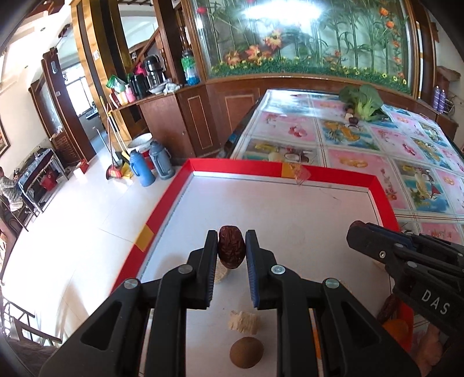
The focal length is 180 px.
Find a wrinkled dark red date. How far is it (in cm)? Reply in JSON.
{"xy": [230, 251], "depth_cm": 10.7}
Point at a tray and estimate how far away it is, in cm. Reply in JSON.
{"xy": [290, 222], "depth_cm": 16.8}
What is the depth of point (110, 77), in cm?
114.2
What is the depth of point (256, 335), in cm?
9.8
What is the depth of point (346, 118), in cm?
34.0
